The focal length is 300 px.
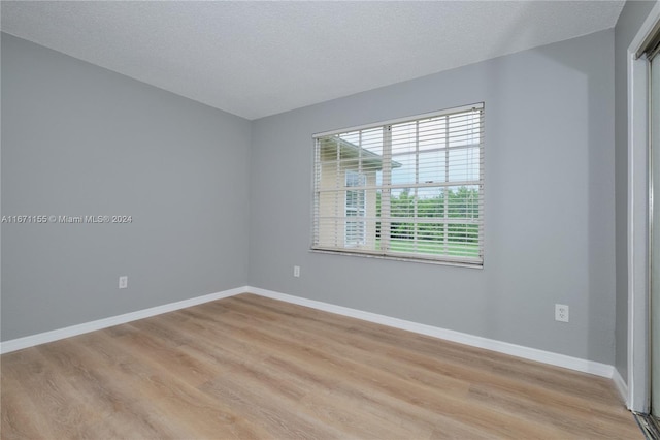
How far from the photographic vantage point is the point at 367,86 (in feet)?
10.5

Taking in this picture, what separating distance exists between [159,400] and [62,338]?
1580 millimetres

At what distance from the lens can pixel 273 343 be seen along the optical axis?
261cm

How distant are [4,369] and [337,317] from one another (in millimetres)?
2649

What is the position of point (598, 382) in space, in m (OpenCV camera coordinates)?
(1.82, 1.10, 2.04)

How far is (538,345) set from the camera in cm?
236

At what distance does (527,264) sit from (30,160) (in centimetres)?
412

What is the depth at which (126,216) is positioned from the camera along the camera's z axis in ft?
10.1

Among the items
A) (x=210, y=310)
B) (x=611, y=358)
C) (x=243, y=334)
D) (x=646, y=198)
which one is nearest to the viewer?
(x=646, y=198)

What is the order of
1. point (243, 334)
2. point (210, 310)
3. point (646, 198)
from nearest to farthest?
1. point (646, 198)
2. point (243, 334)
3. point (210, 310)

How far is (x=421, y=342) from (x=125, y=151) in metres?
3.41

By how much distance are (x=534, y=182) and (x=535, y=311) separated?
1.02 metres

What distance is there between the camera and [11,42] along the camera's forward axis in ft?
7.79

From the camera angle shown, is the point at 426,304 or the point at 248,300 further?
the point at 248,300

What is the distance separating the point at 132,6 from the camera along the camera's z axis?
204 cm

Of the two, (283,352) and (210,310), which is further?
(210,310)

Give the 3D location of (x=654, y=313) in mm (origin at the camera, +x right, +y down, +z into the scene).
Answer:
(1762, 507, 1642)

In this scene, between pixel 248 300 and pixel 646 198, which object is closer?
pixel 646 198

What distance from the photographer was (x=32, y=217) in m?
2.50

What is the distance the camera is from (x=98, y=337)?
269 centimetres

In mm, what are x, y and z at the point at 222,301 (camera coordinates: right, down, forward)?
(-1378, 1035, 3863)

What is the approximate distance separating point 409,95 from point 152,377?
10.5ft

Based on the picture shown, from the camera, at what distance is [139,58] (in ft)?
8.89
